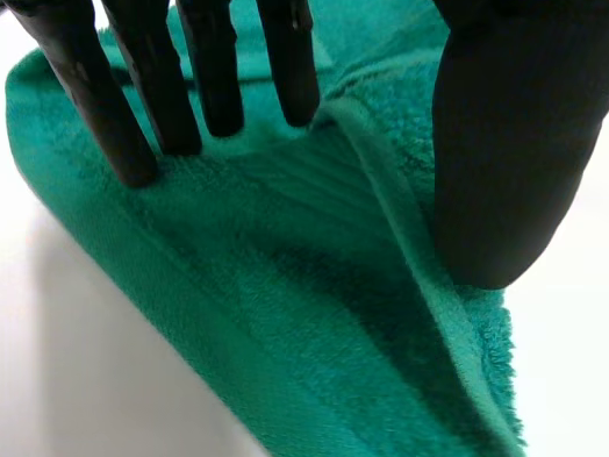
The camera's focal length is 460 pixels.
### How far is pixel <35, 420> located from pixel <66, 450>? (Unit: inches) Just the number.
0.6

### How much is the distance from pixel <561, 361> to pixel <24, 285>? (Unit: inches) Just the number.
8.0

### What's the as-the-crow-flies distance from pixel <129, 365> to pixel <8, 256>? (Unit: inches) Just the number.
2.7

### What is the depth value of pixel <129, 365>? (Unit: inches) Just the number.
6.4

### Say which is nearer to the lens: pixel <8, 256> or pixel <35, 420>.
pixel <35, 420>

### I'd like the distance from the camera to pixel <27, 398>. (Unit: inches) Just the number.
6.1

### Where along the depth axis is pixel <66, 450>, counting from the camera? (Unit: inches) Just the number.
5.8

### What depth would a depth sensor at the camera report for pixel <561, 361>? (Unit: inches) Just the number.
6.6

